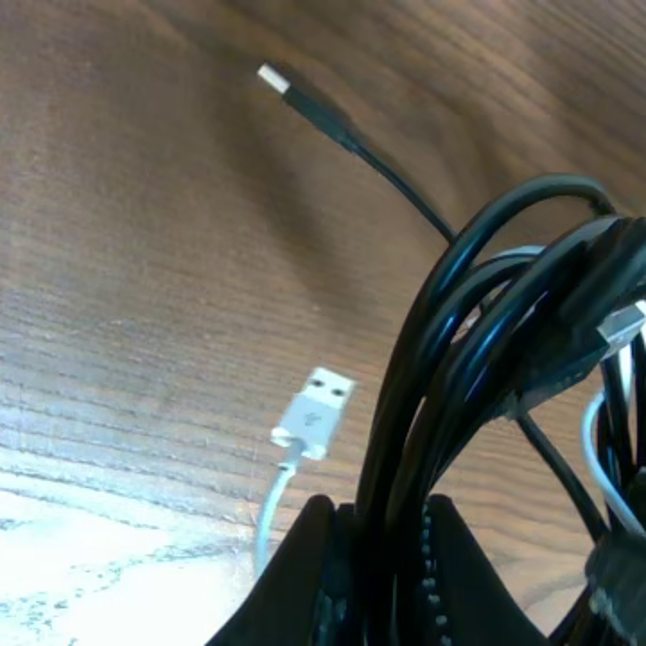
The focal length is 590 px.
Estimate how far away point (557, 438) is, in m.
0.304
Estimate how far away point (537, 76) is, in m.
0.283
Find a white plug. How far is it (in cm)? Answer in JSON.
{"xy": [309, 424], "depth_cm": 24.7}
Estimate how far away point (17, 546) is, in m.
0.205
